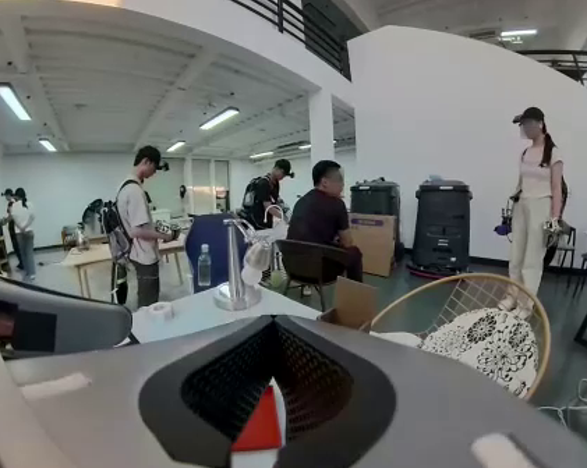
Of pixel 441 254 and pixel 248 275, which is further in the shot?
pixel 441 254

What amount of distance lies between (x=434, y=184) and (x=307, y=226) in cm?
157.0

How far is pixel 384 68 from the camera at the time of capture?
97.34 inches

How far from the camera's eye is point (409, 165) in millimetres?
2561

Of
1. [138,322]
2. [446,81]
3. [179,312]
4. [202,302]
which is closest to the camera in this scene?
[138,322]

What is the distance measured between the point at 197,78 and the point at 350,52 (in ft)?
8.291

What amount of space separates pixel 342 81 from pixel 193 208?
429.3 centimetres

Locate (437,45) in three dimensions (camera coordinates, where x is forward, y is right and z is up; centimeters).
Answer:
(189.5, 200.1, 247.2)

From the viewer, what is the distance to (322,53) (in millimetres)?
2609

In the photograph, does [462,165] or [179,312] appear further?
[462,165]

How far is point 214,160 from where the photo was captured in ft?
16.218

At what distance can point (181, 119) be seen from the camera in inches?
136.22

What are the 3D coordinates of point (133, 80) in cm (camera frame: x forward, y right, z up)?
(188.1, -208.5, 198.2)

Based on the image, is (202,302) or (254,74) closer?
(202,302)

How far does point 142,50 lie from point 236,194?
398.3 centimetres

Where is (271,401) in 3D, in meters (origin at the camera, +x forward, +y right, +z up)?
(0.286, -0.031, -0.264)

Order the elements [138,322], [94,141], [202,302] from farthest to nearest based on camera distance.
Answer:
[94,141]
[202,302]
[138,322]

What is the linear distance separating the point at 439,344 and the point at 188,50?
2990 millimetres

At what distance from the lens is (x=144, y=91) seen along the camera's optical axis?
7.260 ft

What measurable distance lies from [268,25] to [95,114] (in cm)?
330.8

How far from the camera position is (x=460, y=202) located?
1.830 metres

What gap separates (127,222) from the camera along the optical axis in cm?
126.5

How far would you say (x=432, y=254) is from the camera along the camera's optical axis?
206.9 centimetres
